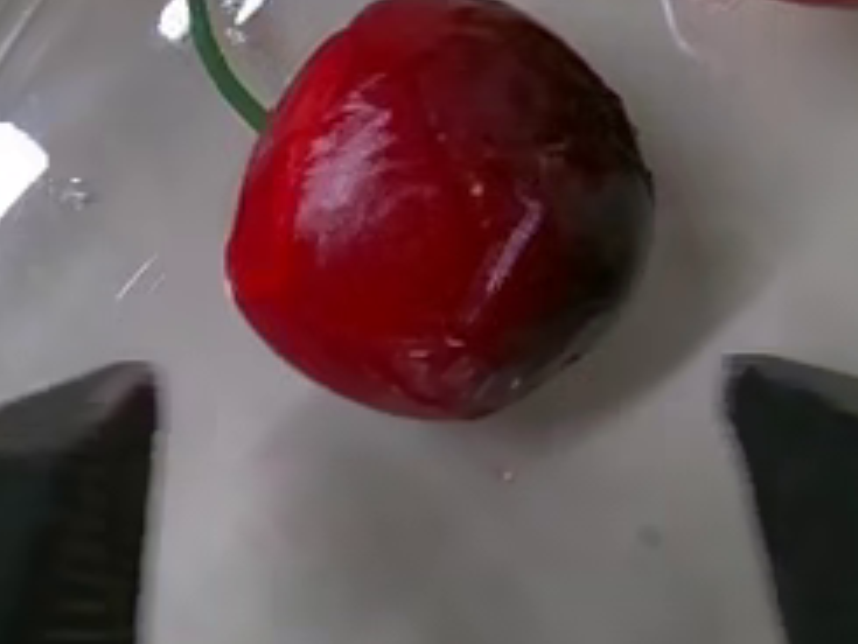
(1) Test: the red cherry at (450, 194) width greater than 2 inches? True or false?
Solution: false
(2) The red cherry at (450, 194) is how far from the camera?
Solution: 98 millimetres
